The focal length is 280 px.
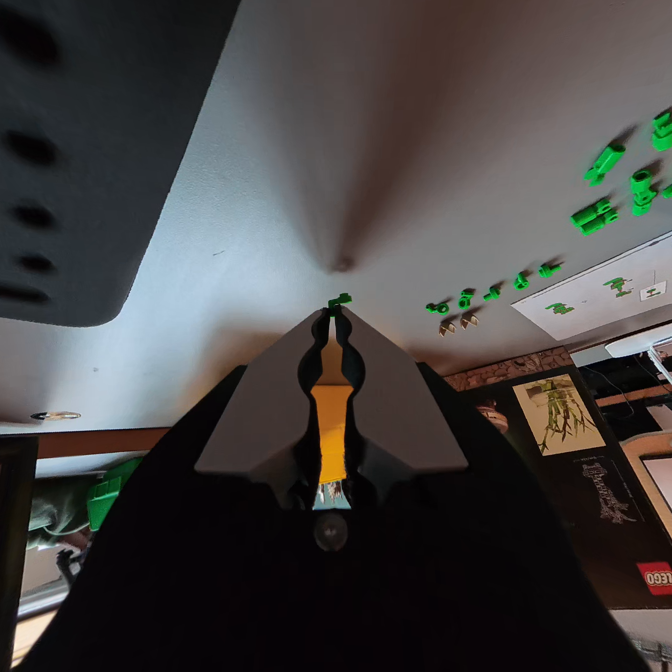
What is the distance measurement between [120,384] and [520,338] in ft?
1.265

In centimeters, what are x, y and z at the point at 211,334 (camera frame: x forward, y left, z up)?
(18.4, 8.2, 0.1)

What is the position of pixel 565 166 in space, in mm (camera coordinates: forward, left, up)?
(111, -90, 67)

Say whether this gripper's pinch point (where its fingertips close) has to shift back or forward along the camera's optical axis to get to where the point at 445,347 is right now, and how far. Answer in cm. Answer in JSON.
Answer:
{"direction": "forward", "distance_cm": 13.7}

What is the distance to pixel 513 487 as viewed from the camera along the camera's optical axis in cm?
6.1

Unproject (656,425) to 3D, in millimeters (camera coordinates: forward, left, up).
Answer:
(1164, -1322, -371)

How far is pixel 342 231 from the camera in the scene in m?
0.123

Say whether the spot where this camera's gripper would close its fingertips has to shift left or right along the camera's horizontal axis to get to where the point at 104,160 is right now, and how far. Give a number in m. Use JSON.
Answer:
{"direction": "left", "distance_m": 0.050}

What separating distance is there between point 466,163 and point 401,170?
24 millimetres

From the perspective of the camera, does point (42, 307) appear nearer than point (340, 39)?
No

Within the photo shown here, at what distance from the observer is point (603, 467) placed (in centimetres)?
31.1

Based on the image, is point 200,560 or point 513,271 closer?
point 200,560

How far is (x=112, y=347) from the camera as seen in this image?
0.177m

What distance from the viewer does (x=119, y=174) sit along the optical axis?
2.64 inches

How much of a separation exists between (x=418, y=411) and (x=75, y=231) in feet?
0.353

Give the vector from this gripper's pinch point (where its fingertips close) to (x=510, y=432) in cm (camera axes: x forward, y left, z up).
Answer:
(20.0, -22.0, -13.4)

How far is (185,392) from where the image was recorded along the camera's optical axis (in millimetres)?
282

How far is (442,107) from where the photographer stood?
84mm

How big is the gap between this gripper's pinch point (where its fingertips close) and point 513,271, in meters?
0.118

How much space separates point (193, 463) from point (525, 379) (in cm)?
40.8

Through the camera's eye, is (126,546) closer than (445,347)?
Yes

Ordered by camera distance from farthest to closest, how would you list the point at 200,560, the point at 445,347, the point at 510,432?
1. the point at 510,432
2. the point at 445,347
3. the point at 200,560

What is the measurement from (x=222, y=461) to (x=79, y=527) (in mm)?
768

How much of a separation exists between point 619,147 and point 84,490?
2.831ft

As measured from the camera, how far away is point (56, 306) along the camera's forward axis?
104mm

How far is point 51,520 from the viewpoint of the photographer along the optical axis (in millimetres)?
527

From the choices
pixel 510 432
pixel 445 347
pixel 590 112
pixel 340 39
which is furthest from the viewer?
pixel 510 432
